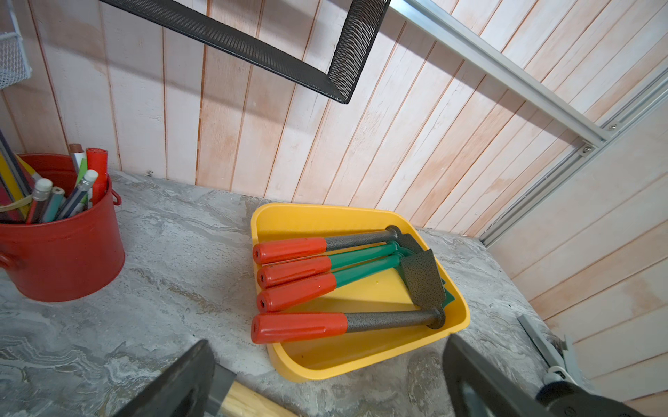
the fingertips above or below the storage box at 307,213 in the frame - below
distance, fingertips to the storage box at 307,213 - 12.7 inches
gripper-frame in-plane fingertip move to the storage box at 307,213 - left by 1.4 inches, down by 3.9 inches
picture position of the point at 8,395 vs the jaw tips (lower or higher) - lower
